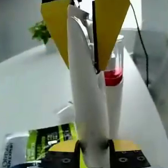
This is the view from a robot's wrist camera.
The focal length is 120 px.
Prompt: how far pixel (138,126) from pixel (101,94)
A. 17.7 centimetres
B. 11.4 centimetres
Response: A

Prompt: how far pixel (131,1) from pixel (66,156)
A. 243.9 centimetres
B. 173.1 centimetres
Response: A

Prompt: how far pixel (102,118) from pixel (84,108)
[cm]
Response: 1.9 centimetres

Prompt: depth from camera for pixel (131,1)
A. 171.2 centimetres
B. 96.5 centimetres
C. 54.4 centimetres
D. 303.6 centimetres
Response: A

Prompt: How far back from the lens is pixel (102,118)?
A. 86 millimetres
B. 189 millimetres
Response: A

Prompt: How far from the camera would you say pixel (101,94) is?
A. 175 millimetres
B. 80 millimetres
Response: B

